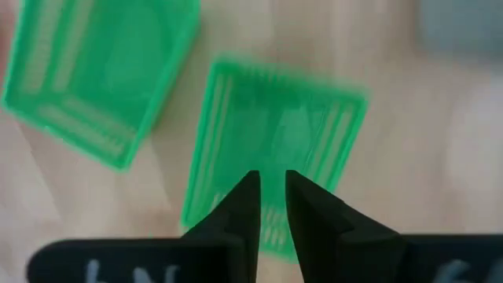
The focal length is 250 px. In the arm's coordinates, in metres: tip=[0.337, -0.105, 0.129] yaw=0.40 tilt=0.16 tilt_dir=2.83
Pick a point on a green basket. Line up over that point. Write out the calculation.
Green basket: pixel (100, 50)
Where the gripper would land: (279, 124)
Offset right in the picture ≈ -0.167 m
Offset up in the picture ≈ 0.068 m
Picture right, in the arm's axes = (cos(yaw), sin(yaw)) = (cos(0.40), sin(0.40)) = (0.921, 0.389)
Picture up, in the arm's axes = (-sin(yaw), cos(yaw)) = (-0.389, 0.921)
Move = offset right × picture right + offset up × picture up = -0.167 × (0.921, 0.389) + 0.068 × (-0.389, 0.921) = (-0.180, -0.002) m
Target = tip + move = (0.337, -0.105) + (-0.180, -0.002) = (0.157, -0.107) m
Length of the move = √((-0.180)² + (-0.002)²) = 0.180 m
Lined up to begin with (within 0.02 m)? 0.180 ≥ 0.02, so no
